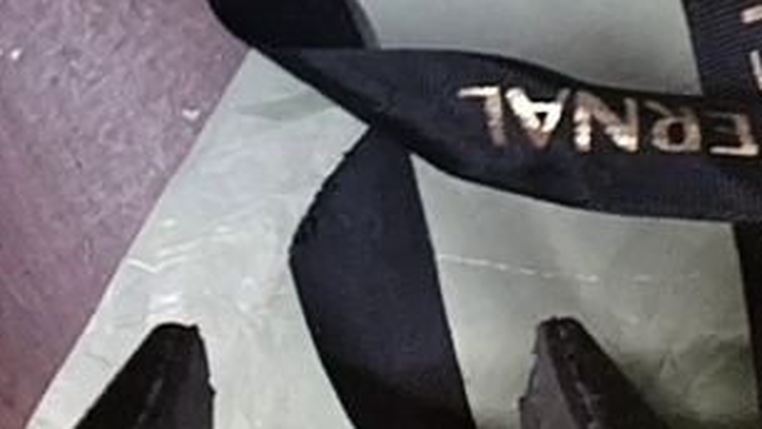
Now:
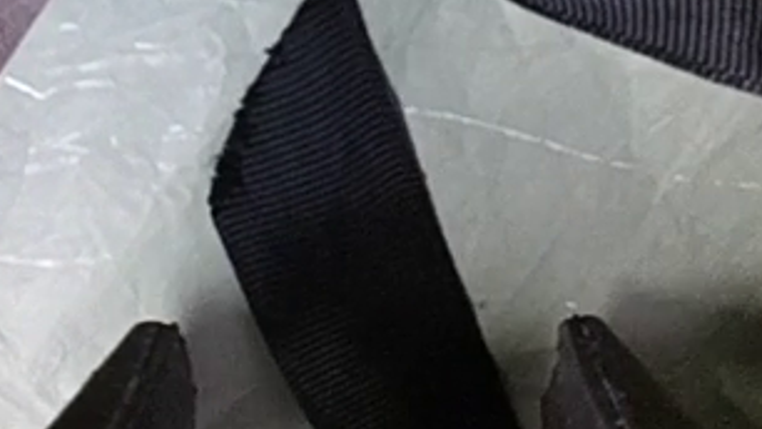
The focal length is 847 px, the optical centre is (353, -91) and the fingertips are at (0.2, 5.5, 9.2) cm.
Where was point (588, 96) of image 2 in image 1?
[518, 230]
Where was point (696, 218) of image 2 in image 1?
[611, 304]
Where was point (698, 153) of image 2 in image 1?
[602, 260]
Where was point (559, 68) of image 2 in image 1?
[495, 214]
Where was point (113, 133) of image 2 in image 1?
[206, 288]
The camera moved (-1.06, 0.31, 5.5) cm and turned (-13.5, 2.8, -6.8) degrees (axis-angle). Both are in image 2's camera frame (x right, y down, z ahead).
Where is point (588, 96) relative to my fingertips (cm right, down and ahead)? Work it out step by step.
In image 1: (518, 230)
Lens distortion: significant, but it mostly cancels in the depth
Corrected for the turn = (518, 230) rotated by (13.5, -2.8, 6.8) degrees = (442, 29)
Disparity in x = 442 - 588 = -146 px
Pixels from centre = 442 - 353 = 89 px
Depth = (focal length × move right - pixels from centre × move ahead) / disparity = (847 × (-1.06) - 89 × 5.5) / (-146) = (-897.82 - 489.5) / (-146) = -1387.32 / (-146) = 9.5 cm
Right of the camera ≈ 2.8 cm
Down from the camera ≈ 2.2 cm
Offset = (right, down, depth) - fingertips = (2.8, 2.2, 9.5) - (0.2, 5.5, 9.2) = (2.6, -3.3, 0.3) cm
Would closing now pinch that exact spot? no
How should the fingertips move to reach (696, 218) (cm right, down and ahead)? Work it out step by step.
In image 1: (611, 304)
Lens distortion: significant, but it mostly cancels in the depth
Corrected for the turn = (611, 304) rotated by (13.5, -2.8, 6.8) degrees = (515, 101)
Disparity in x = 515 - 696 = -181 px
Pixels from centre = 515 - 353 = 162 px
Depth = (focal length × move right - pixels from centre × move ahead) / disparity = (847 × (-1.06) - 162 × 5.5) / (-181) = (-897.82 - 891) / (-181) = -1788.82 / (-181) = 9.9 cm
Right of the camera ≈ 4.5 cm
Down from the camera ≈ 4.0 cm
Offset = (right, down, depth) - fingertips = (4.5, 4.0, 9.9) - (0.2, 5.5, 9.2) = (4.3, -1.5, 0.7) cm
Would closing now pinch that exact spot? maybe
